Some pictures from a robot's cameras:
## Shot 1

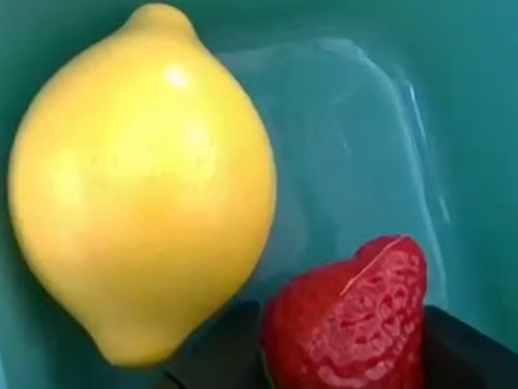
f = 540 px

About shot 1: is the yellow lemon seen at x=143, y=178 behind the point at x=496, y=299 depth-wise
No
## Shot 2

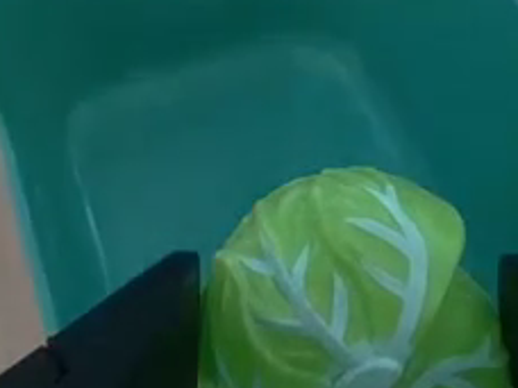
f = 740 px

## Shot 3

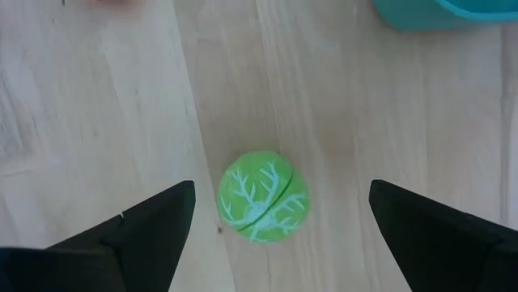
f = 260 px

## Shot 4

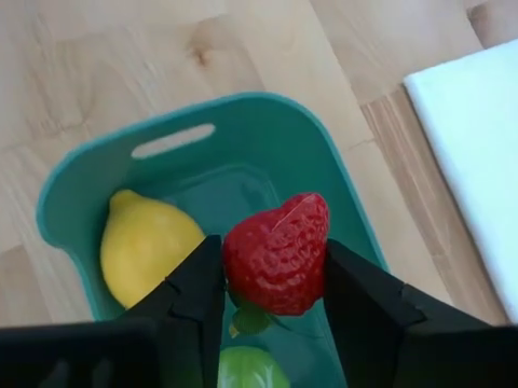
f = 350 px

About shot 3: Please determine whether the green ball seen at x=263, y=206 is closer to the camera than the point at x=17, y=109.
Yes
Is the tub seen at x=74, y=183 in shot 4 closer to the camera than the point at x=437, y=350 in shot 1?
No
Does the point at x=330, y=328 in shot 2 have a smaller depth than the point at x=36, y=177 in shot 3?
Yes
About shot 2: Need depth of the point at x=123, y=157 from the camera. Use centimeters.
17.8 cm
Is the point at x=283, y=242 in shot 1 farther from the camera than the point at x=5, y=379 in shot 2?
Yes
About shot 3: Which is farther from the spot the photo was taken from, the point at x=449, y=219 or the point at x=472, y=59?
The point at x=472, y=59
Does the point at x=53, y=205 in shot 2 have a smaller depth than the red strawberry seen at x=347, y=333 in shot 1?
No
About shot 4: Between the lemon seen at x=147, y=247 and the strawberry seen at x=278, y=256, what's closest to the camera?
The strawberry
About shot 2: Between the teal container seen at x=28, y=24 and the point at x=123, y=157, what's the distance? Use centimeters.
3.9 cm
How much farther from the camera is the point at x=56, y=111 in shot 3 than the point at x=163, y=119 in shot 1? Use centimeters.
8.3 cm
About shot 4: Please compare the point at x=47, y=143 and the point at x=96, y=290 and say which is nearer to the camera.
The point at x=96, y=290
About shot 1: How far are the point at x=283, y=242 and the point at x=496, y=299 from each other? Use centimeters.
5.1 cm
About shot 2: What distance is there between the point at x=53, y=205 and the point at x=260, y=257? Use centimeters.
8.0 cm
